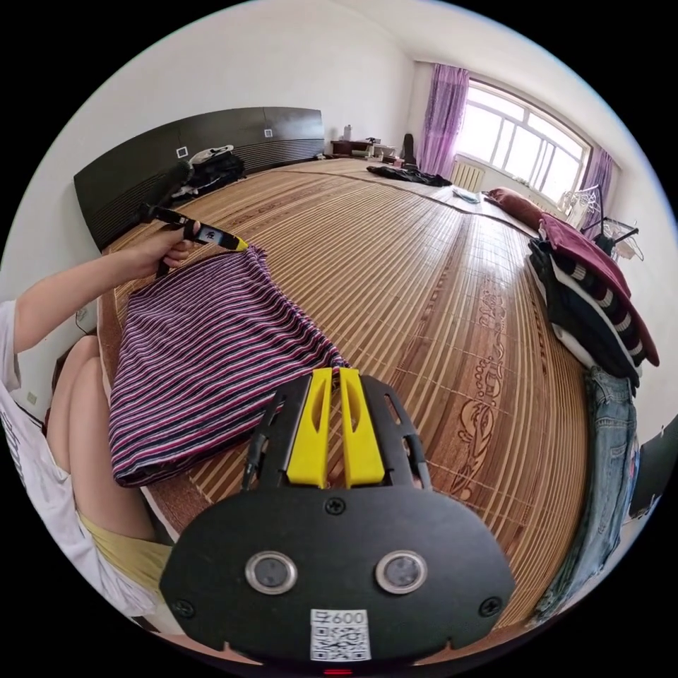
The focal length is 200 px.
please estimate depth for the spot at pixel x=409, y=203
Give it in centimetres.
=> 84.3 cm
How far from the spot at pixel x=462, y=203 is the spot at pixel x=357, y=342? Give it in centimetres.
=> 145.1 cm
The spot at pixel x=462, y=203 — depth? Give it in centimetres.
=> 102.1 cm
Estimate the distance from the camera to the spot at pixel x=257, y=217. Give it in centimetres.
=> 67.3 cm
